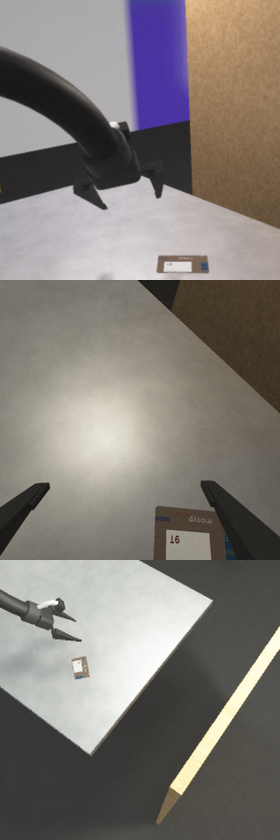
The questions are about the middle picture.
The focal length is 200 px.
If I'm looking through this camera, how far away is the card located at column 189, row 535?
1. 79.9 cm 2. 19.8 cm 3. 39.8 cm
2.

Estimate the distance from the camera to the surface at column 248, row 407.
1. 59.0 cm 2. 29.4 cm 3. 14.7 cm 4. 7.3 cm
2.

Where along the depth axis is the surface at column 65, row 444, counting from the camera?
1. 22.5 cm 2. 13.2 cm 3. 4.5 cm 4. 7.7 cm
1.

Tell me the distance between the card located at column 189, row 535 and the surface at column 218, row 537.
1. 3.1 cm 2. 1.4 cm
1.

How far does the camera sit from the surface at column 258, row 286?
1. 48.2 cm 2. 22.7 cm 3. 102.3 cm
1.

Taking 70 cm as the threshold, is the surface at column 128, row 338 beyond it from the camera?
1. Yes 2. No
2.

Need depth of the surface at column 114, row 300 from the camera.
1. 36.7 cm 2. 71.3 cm 3. 18.9 cm
1.

